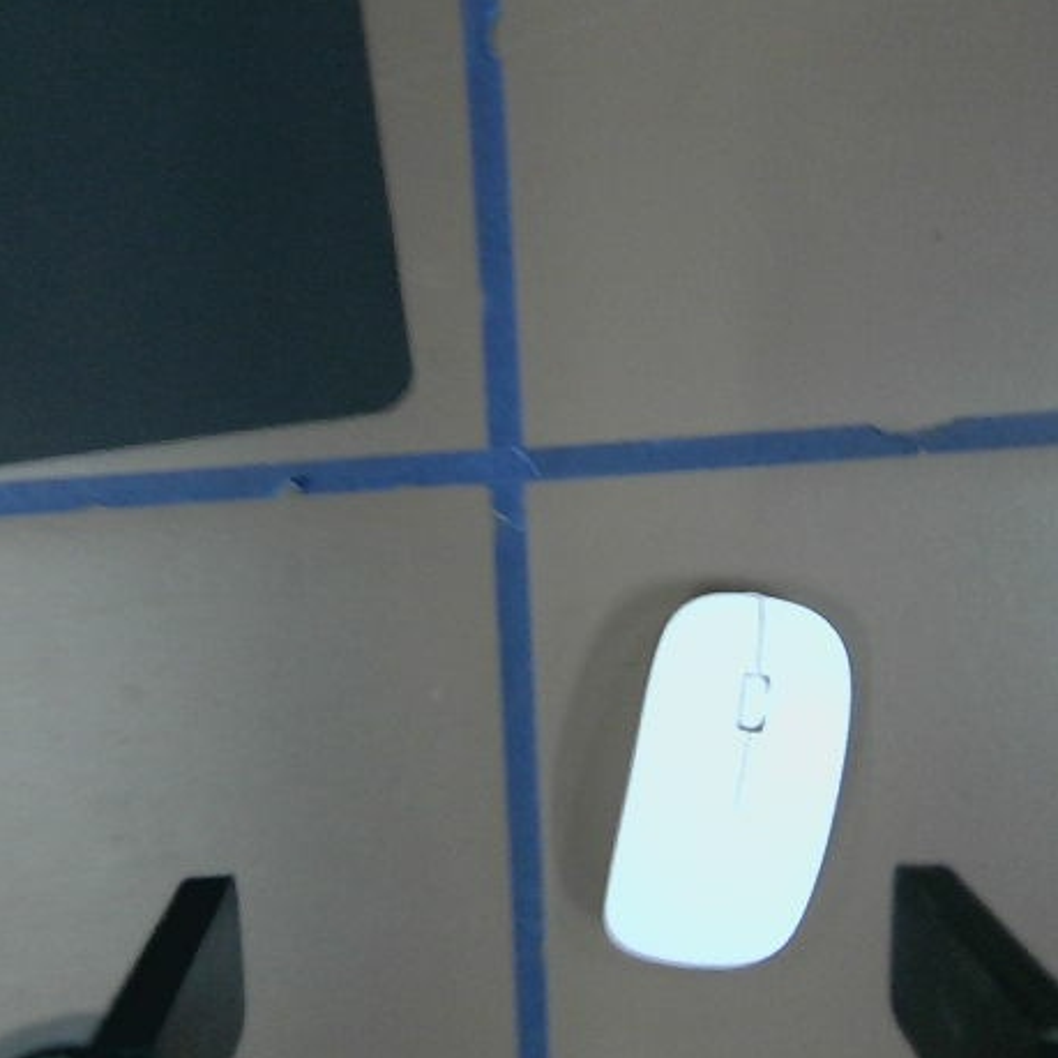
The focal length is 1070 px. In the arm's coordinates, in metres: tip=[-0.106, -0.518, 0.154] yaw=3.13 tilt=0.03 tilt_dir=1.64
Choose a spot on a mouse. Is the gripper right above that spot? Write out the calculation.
Mouse: at (747, 692)
Where the gripper would land: (522, 647)
Offset right in the image ≈ 0.063 m
Offset up in the image ≈ -0.011 m
Image right, in the arm's axes = (cos(yaw), sin(yaw)) = (cos(3.13), sin(3.13)) = (-1.000, 0.012)
Image up, in the arm's axes = (-sin(yaw), cos(yaw)) = (-0.012, -1.000)
Move = offset right · image right + offset up · image up = 0.063 · (-1.000, 0.012) + (-0.011) · (-0.012, -1.000) = (-0.063, 0.012) m
New position = tip + move = (-0.106, -0.518) + (-0.063, 0.012) = (-0.169, -0.506) m
Distance to move = √((-0.063)² + 0.012²) = 0.064 m
Lined up (within 0.02 m)? 0.064 ≥ 0.02, so no
